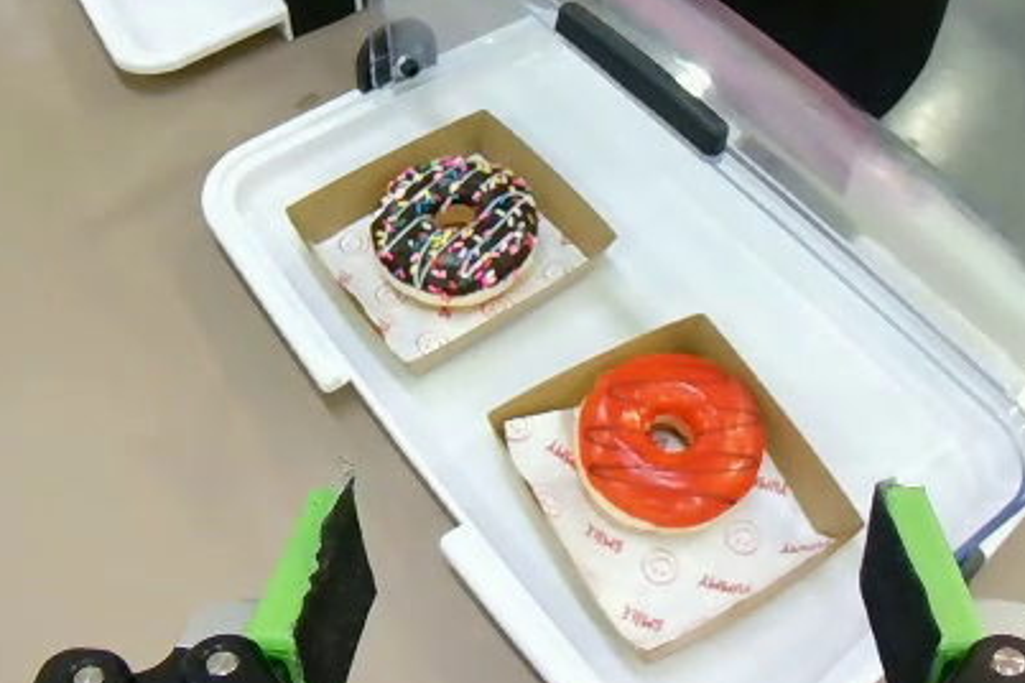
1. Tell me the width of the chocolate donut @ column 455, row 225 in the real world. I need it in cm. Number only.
9.2
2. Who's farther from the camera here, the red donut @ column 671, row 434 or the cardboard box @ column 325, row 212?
cardboard box
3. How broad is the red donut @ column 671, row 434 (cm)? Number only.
8.9
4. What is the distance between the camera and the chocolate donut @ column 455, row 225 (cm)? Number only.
50.4
